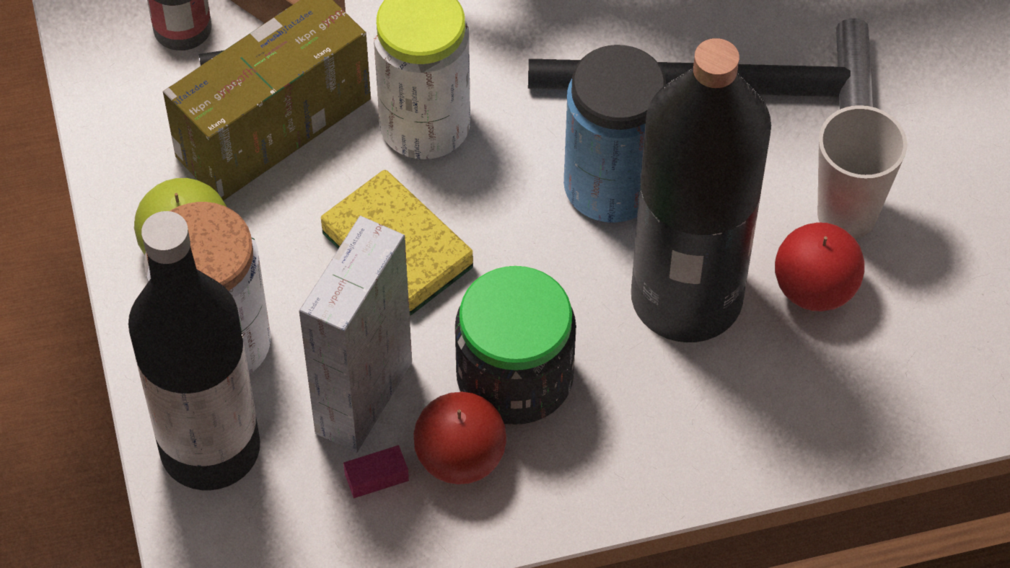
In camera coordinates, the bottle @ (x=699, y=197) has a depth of 1.8 meters.
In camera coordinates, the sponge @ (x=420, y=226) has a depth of 2.0 meters.
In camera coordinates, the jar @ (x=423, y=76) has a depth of 1.9 meters.
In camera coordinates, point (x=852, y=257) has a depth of 1.9 meters.
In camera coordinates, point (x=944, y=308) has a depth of 2.0 meters.
